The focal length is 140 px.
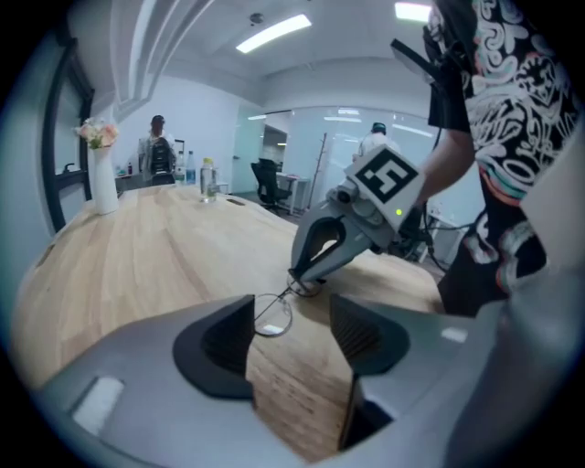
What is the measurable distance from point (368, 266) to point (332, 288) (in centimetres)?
12.3

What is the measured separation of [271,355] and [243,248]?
0.659 feet

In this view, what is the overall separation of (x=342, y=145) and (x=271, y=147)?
2.21 metres

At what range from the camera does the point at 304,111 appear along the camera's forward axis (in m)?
2.71

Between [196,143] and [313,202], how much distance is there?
9.712 ft

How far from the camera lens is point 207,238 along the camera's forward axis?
10.92 inches

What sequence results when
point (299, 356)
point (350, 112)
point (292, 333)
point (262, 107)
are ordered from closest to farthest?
point (299, 356) → point (292, 333) → point (350, 112) → point (262, 107)

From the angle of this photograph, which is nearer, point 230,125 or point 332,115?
point 332,115

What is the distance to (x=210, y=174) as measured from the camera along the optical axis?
0.47m

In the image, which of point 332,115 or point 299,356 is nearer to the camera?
point 299,356

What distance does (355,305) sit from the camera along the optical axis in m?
0.07

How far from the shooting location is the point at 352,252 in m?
0.16

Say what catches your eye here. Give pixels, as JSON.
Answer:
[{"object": "person", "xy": [158, 125]}]

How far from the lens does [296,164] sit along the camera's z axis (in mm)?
3168

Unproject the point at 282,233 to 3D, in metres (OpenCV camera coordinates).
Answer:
(-0.029, 0.007, 0.357)

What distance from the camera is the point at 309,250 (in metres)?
0.19

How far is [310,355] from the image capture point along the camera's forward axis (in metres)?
0.11

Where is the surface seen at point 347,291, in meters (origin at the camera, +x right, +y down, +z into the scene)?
(0.087, 0.098, 0.204)
